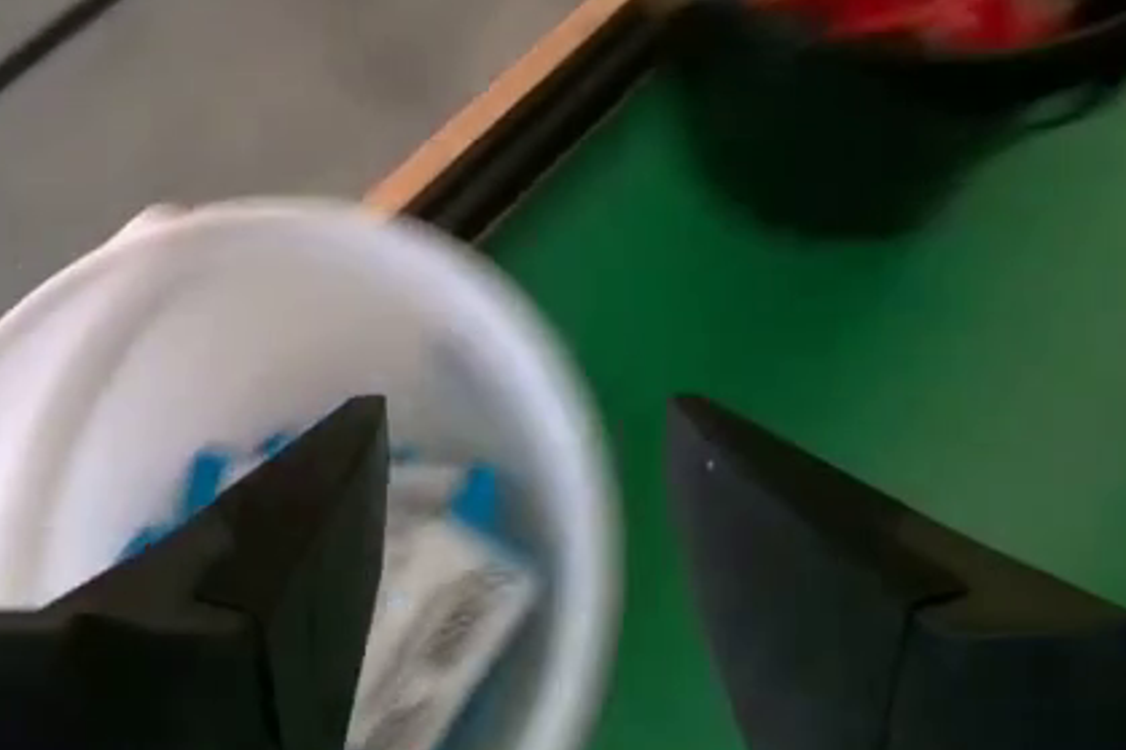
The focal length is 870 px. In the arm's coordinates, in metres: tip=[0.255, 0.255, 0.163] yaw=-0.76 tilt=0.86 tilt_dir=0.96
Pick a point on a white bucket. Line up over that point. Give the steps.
White bucket: pixel (256, 307)
Spot straight below the gripper: (572, 544)
Error right in the image ≈ -0.076 m
Error up in the image ≈ 0.066 m
Image right, in the arm's axes = (cos(yaw), sin(yaw)) = (cos(-0.76), sin(-0.76)) = (0.725, -0.689)
Image up, in the arm's axes = (-sin(yaw), cos(yaw)) = (0.689, 0.725)
Move = error right × image right + error up × image up = -0.076 × (0.725, -0.689) + 0.066 × (0.689, 0.725) = (-0.010, 0.100) m
Target = tip + move = (0.255, 0.255) + (-0.010, 0.100) = (0.245, 0.355) m
Length of the move = √((-0.010)² + 0.100²) = 0.100 m
Lined up before the move (within 0.02 m)? 0.100 ≥ 0.02, so no
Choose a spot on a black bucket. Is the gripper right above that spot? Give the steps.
Black bucket: pixel (842, 127)
Spot straight below the gripper: (572, 544)
Error right in the image ≈ 0.076 m
Error up in the image ≈ 0.111 m
Image right, in the arm's axes = (cos(yaw), sin(yaw)) = (cos(-0.76), sin(-0.76)) = (0.725, -0.689)
Image up, in the arm's axes = (-sin(yaw), cos(yaw)) = (0.689, 0.725)
Move = error right × image right + error up × image up = 0.076 × (0.725, -0.689) + 0.111 × (0.689, 0.725) = (0.132, 0.028) m
Target = tip + move = (0.255, 0.255) + (0.132, 0.028) = (0.387, 0.283) m
Length of the move = √(0.132² + 0.028²) = 0.135 m
Lined up (within 0.02 m)? 0.135 ≥ 0.02, so no
